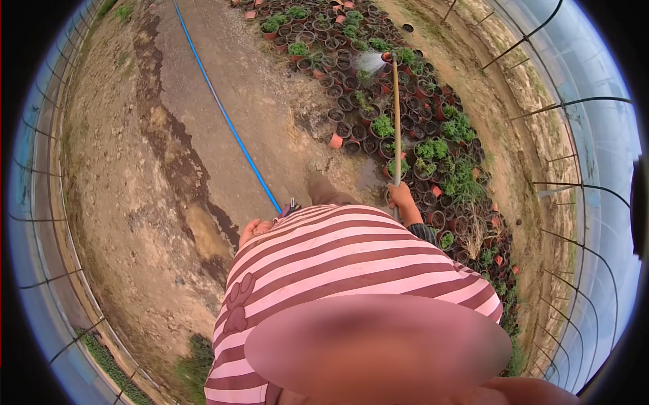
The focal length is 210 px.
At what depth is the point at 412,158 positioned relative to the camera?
144.8 centimetres

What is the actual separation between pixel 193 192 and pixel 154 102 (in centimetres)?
107.8

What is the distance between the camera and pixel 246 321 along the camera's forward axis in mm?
183

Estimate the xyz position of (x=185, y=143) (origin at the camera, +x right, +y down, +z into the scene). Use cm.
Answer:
(-116.0, -52.7, 133.8)

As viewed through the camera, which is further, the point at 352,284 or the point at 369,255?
the point at 369,255

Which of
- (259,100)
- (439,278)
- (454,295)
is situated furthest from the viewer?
(259,100)

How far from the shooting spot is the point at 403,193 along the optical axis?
574 millimetres

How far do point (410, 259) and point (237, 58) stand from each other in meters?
1.912

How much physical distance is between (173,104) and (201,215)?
1062 mm

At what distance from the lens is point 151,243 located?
1395 mm

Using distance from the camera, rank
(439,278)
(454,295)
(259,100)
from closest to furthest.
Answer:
(454,295) < (439,278) < (259,100)

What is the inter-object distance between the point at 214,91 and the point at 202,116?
228 millimetres

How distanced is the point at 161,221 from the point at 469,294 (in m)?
1.966

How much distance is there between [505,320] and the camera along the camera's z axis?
168.6cm

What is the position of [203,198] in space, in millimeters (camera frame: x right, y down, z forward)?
(-943, -71, 1373)

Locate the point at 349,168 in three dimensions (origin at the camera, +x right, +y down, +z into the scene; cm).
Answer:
(15.3, -28.3, 148.6)

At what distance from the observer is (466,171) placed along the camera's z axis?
144.1cm

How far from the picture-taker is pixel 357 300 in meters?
0.173

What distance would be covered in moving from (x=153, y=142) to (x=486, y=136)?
10.714 feet

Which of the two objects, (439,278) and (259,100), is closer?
(439,278)

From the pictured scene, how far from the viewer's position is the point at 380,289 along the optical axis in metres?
0.183

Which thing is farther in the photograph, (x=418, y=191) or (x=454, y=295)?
(x=418, y=191)

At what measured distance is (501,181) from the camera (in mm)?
1687
